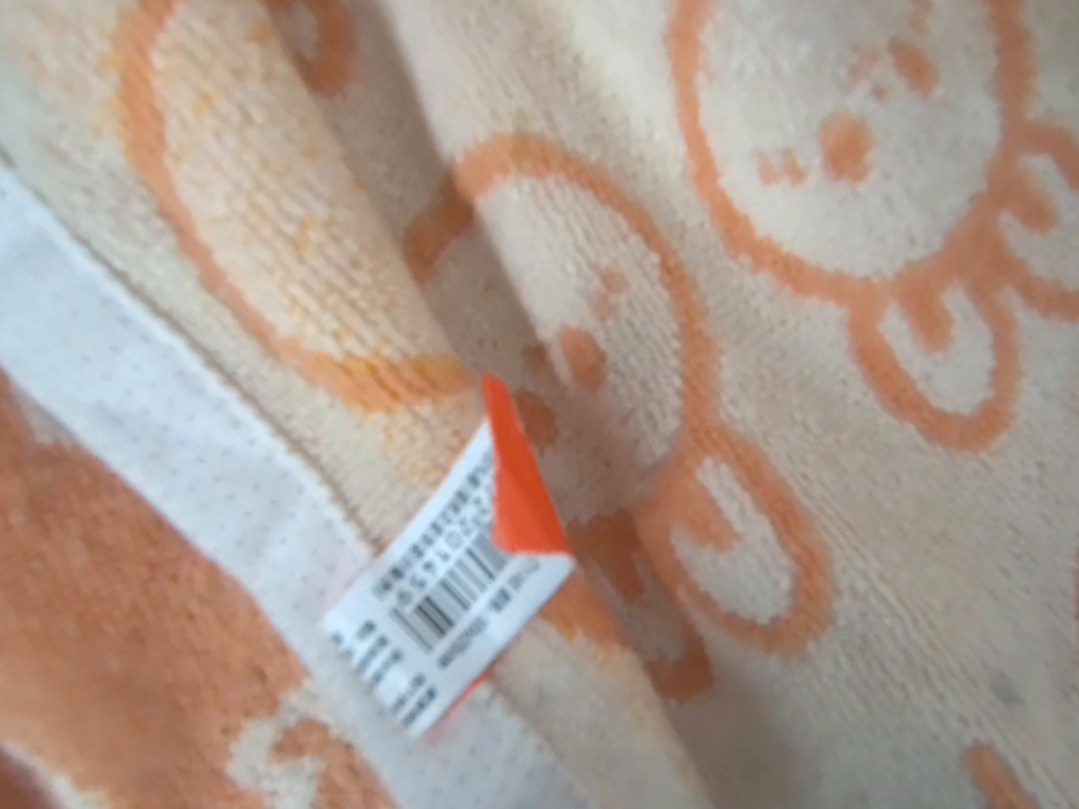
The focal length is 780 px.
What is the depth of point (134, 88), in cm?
7.8
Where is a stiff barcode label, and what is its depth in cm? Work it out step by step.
Pixel: (444, 599)
Opposite edges: (398, 536), (513, 637)
Size in pixels = √((513 − 398)² + (637 − 536)²) = 153 px
Actual size ≈ 1.5 cm
Distance from the camera = focal length × actual size / size in pixels = 780 × 1.5 / 153 = 7.6 cm
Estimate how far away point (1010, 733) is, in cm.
9.6
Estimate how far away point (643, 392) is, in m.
0.097
